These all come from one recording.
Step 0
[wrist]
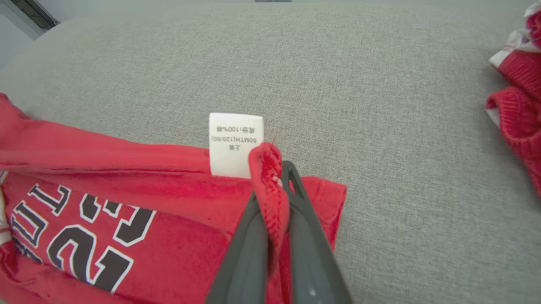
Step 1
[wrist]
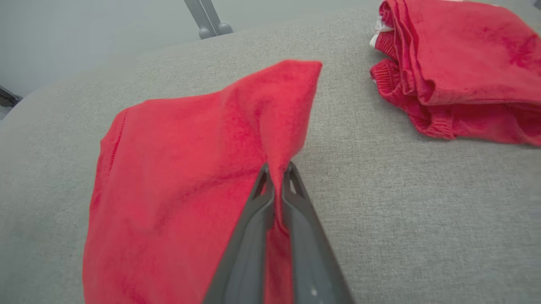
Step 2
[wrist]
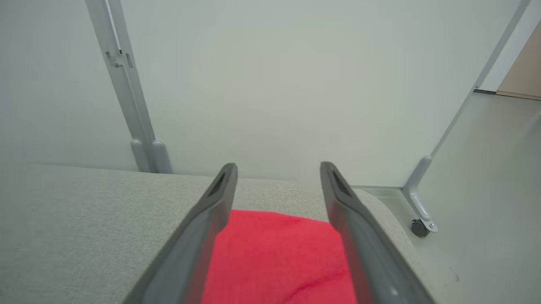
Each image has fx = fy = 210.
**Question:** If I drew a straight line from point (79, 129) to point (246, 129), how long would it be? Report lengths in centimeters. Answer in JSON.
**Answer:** {"estimate_cm": 52.7}

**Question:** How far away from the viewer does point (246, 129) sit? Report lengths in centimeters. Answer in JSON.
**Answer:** {"estimate_cm": 66.6}

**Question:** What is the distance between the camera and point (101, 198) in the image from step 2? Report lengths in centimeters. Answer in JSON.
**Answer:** {"estimate_cm": 31.3}

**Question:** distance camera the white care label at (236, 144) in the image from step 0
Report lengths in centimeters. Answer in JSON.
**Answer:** {"estimate_cm": 10.1}

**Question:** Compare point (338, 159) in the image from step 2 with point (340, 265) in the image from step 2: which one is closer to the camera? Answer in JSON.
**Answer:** {"estimate": "point (340, 265) in the image from step 2"}

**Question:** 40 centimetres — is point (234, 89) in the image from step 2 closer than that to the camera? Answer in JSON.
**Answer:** {"estimate": false}

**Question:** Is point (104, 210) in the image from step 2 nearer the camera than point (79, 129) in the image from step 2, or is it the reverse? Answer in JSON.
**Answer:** {"estimate": "point (104, 210) in the image from step 2"}

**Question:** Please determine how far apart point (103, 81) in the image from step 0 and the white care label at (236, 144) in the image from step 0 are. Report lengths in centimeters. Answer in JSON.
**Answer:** {"estimate_cm": 27.7}

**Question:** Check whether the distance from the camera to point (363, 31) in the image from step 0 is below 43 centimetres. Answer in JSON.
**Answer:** {"estimate": true}

